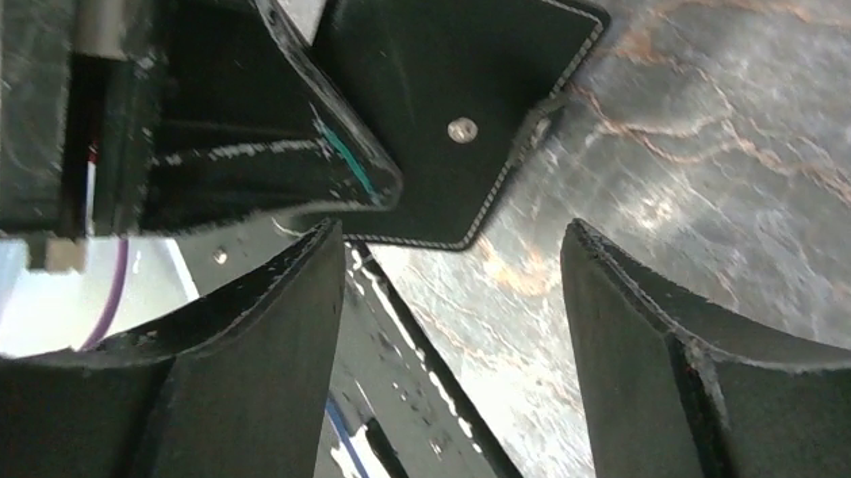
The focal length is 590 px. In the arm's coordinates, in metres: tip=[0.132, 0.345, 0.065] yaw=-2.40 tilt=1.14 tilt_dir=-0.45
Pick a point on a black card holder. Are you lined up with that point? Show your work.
Black card holder: pixel (455, 39)
Spot straight below the gripper: (566, 230)
Error right in the image ≈ -0.002 m
Error up in the image ≈ 0.051 m
Image right, in the arm's axes = (cos(yaw), sin(yaw)) = (cos(-2.40), sin(-2.40)) = (-0.737, -0.675)
Image up, in the arm's axes = (-sin(yaw), cos(yaw)) = (0.675, -0.737)
Move = error right × image right + error up × image up = -0.002 × (-0.737, -0.675) + 0.051 × (0.675, -0.737) = (0.036, -0.036) m
Goal = tip + move = (0.132, 0.345) + (0.036, -0.036) = (0.168, 0.309) m
Length of the move = √(0.036² + (-0.036)²) = 0.051 m
Lined up (within 0.02 m)? 0.051 ≥ 0.02, so no
